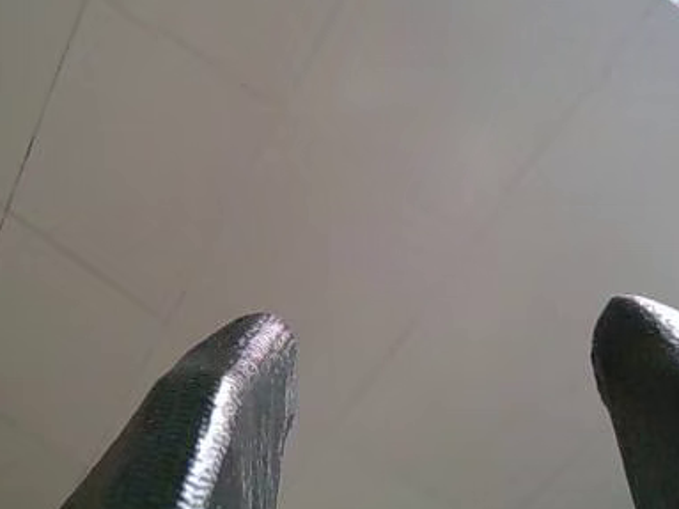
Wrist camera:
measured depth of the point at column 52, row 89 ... 65.6 cm.
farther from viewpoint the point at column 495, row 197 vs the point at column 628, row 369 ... The point at column 495, row 197.
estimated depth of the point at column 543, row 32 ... 52.5 cm.
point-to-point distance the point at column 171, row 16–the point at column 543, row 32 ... 29.7 cm.
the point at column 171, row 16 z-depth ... 60.0 cm.
